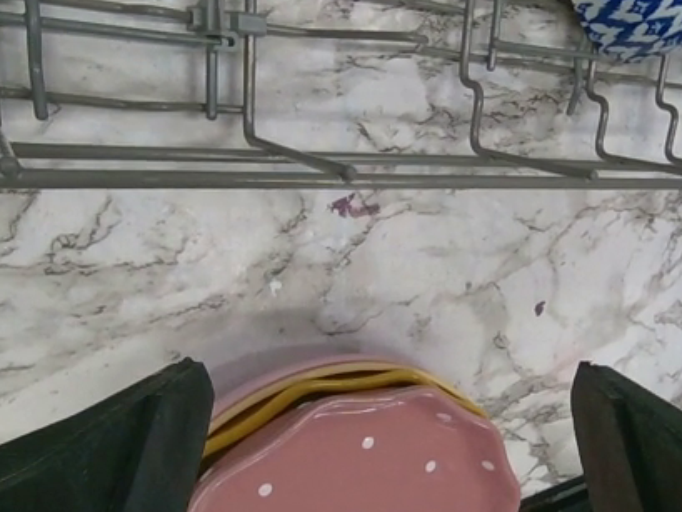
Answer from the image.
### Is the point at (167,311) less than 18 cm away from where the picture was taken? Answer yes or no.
no

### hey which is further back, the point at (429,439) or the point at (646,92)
the point at (646,92)

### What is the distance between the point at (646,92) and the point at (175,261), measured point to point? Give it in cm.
28.7 cm

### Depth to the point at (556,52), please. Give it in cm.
31.9 cm

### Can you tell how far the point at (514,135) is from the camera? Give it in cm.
33.9 cm

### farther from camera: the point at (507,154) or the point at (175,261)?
the point at (507,154)

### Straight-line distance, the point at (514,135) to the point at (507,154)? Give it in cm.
1.0 cm

